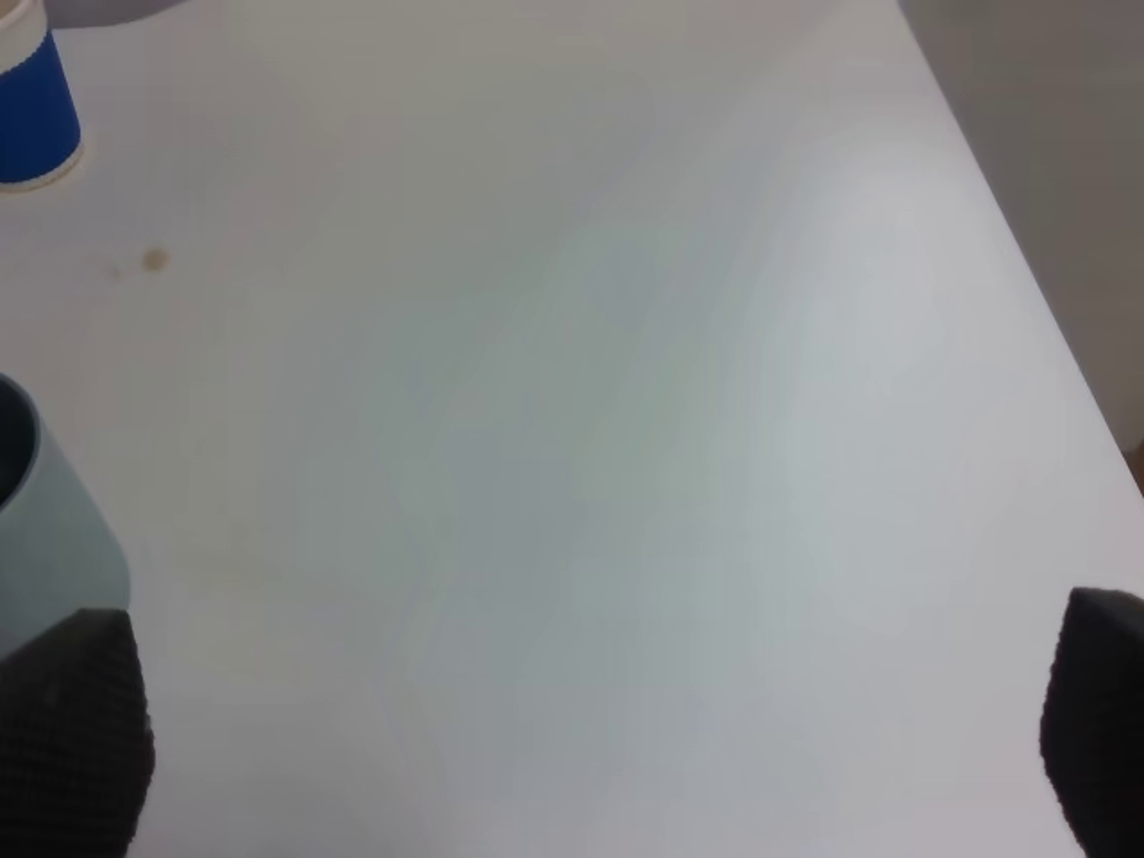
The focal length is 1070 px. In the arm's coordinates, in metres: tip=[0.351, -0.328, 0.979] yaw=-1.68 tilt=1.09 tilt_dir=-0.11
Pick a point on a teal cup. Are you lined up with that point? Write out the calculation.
Teal cup: at (45, 519)
Going straight down, the gripper lands: below the image
Gap right in the image ≈ -0.166 m
Gap up in the image ≈ 0.144 m
Image right, in the arm's axes = (cos(yaw), sin(yaw)) = (cos(-1.68), sin(-1.68)) = (-0.109, -0.994)
Image up, in the arm's axes = (-sin(yaw), cos(yaw)) = (0.994, -0.109)
Move = gap right × image right + gap up × image up = -0.166 × (-0.109, -0.994) + 0.144 × (0.994, -0.109) = (0.161, 0.149) m
Target = tip + move = (0.351, -0.328) + (0.161, 0.149) = (0.512, -0.179) m
Distance to move = √(0.161² + 0.149²) = 0.219 m
Lined up (within 0.02 m)? 0.219 ≥ 0.02, so no
